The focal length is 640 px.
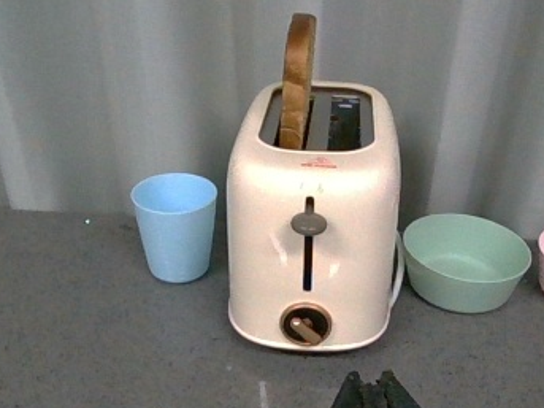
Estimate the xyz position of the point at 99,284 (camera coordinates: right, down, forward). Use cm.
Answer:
(-16.5, 7.8, 61.0)

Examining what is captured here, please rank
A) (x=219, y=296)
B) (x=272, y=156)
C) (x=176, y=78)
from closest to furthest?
(x=272, y=156) < (x=219, y=296) < (x=176, y=78)

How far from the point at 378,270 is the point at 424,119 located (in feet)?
0.79

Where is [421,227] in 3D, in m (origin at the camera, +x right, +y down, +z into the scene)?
(0.154, 0.025, 0.646)

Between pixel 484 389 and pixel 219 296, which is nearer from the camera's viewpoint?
pixel 484 389

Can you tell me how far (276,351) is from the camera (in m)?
0.52

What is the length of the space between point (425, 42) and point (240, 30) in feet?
0.60

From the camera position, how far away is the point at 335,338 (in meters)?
0.49

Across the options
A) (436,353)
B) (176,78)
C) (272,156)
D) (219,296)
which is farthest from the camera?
(176,78)

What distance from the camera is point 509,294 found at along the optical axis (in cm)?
56.9

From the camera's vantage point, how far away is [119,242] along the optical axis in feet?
2.23

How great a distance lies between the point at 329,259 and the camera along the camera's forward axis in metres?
0.46

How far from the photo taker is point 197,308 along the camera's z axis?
576 mm

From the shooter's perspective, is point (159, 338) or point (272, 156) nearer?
point (272, 156)

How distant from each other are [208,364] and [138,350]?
6.1 cm

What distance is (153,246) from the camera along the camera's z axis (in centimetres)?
58.9

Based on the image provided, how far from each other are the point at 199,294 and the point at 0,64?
0.30 metres

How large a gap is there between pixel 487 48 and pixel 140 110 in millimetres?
346

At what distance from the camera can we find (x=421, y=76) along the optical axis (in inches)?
25.32

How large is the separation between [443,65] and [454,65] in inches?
0.46

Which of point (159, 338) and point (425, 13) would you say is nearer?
point (159, 338)

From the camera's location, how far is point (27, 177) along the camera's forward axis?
71.0 cm

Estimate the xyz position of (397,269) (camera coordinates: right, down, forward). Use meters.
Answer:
(0.119, 0.062, 0.594)
